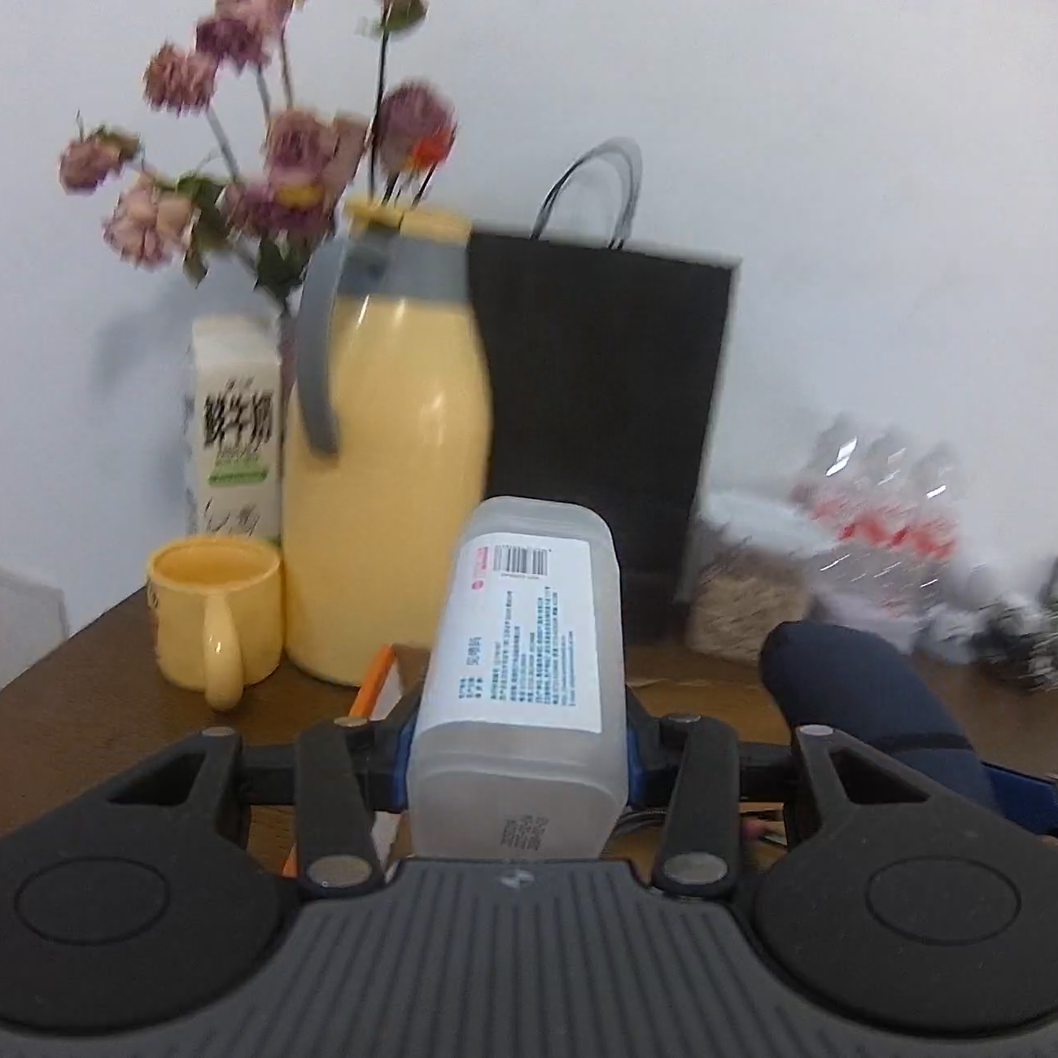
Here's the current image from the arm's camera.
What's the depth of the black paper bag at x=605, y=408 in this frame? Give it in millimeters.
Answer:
475 mm.
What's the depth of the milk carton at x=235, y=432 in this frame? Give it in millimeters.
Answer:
441 mm.
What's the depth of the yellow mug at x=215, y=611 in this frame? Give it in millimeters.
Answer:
324 mm.
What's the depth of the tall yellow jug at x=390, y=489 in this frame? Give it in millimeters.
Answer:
360 mm.
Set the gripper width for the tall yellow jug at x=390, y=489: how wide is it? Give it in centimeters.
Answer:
13.4 cm.
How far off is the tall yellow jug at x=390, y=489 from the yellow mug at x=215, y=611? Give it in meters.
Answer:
0.129 m.
